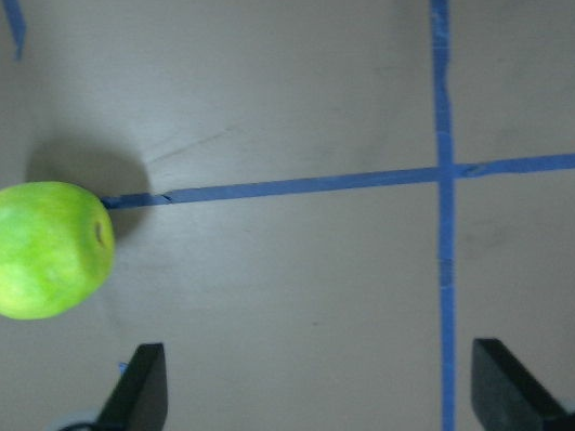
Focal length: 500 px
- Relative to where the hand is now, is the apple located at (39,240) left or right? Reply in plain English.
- Compared with the jaws, the apple located at (39,240) is off to the left.
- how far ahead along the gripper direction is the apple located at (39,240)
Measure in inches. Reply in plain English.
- Depth-wise, along the approach, the apple located at (39,240) lies in front of the fingers by 5 in.
